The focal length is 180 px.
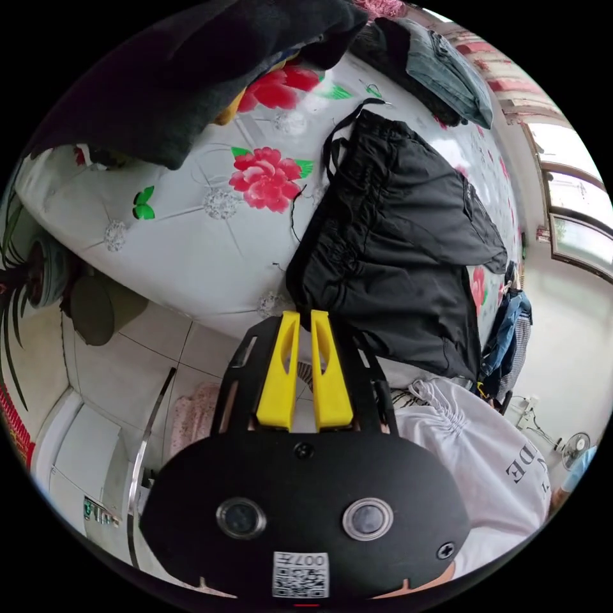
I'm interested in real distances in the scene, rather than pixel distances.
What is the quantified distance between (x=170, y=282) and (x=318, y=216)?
0.206 meters

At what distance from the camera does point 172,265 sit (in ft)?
0.551

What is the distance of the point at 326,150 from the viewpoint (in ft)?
0.659

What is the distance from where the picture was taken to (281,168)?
0.190 meters

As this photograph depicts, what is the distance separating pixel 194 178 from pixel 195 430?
1187 millimetres

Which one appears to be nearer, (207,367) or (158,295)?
(158,295)

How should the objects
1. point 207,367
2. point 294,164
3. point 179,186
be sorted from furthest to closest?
point 207,367
point 294,164
point 179,186

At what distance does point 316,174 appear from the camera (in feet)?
0.688

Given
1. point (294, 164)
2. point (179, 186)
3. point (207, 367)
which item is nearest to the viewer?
point (179, 186)

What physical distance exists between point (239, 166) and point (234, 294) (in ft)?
0.532

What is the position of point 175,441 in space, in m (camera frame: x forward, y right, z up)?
(0.714, -0.789, -0.782)

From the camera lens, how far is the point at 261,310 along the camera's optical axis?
22.2cm

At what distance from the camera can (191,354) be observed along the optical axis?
3.374 feet

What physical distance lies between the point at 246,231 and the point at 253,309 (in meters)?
0.095

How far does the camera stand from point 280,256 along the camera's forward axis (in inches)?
8.47

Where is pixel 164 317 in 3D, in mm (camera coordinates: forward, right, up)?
(943, -933, -46)

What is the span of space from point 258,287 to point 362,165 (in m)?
0.230

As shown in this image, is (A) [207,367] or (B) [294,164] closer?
(B) [294,164]

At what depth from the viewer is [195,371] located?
104.0 centimetres

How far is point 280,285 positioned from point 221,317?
8.6 centimetres

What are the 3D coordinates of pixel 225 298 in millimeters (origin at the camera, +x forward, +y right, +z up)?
(203, -100, 15)

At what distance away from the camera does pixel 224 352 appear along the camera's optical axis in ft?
3.630
